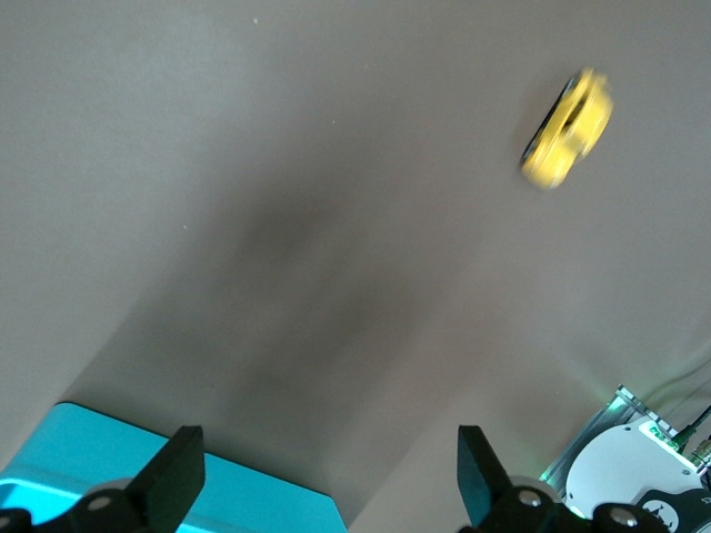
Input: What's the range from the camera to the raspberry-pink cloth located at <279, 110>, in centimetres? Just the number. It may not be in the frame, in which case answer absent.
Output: absent
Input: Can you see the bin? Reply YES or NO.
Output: YES
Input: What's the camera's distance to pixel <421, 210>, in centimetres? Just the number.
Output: 40.7
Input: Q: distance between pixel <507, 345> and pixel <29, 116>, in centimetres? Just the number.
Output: 48.5
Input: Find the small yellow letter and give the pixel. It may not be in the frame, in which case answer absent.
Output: absent
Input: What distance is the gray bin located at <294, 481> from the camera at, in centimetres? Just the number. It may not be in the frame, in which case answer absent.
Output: absent
